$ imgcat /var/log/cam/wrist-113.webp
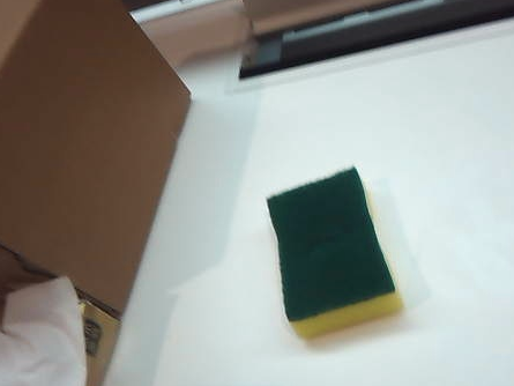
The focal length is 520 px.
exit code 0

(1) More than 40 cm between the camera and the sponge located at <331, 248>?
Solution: No
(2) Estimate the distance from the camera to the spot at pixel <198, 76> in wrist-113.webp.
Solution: 55.8 cm
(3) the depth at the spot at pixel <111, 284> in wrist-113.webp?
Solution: 40.2 cm
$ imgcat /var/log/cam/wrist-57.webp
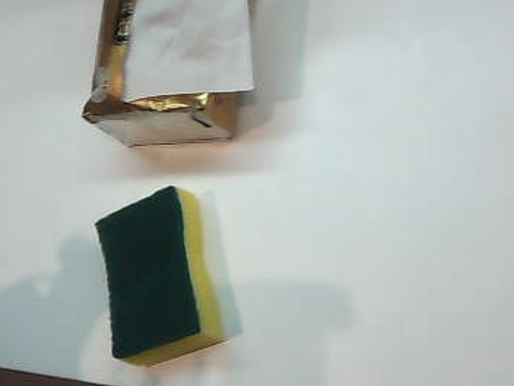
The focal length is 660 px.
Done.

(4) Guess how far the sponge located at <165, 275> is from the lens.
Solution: 42.3 cm
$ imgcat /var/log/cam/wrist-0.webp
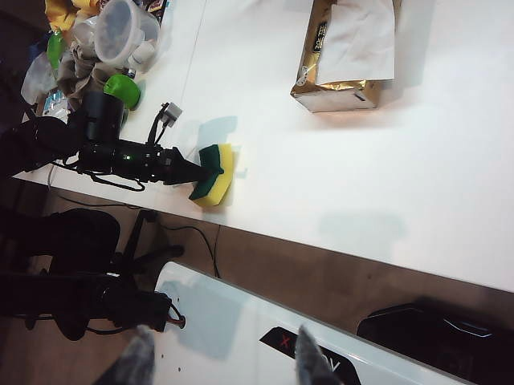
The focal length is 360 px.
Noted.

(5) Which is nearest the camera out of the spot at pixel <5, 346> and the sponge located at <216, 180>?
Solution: The sponge located at <216, 180>
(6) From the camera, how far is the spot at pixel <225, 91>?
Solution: 66.1 cm
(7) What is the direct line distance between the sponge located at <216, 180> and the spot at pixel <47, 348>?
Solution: 269.4 cm
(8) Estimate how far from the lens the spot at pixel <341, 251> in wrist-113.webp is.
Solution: 33.6 cm
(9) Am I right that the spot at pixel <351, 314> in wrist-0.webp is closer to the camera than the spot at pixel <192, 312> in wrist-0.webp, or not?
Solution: No
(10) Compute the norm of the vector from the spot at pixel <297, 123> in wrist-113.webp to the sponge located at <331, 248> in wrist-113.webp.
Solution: 15.3 cm
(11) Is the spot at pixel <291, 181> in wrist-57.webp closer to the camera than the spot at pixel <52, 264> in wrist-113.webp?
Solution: No
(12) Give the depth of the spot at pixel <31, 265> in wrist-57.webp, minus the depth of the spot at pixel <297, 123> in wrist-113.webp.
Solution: 7.0 cm
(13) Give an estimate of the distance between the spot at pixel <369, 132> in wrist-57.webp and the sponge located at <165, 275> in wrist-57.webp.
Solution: 15.5 cm
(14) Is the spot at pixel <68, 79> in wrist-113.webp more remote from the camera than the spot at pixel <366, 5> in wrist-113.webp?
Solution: No
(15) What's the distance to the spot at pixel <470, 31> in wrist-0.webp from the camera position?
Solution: 38.2 cm
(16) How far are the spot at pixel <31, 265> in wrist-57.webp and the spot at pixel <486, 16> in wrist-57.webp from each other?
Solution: 37.5 cm
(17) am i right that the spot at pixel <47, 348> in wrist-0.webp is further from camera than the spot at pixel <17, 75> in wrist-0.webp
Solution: Yes
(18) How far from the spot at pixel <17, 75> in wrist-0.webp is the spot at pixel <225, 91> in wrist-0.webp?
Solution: 130.5 cm
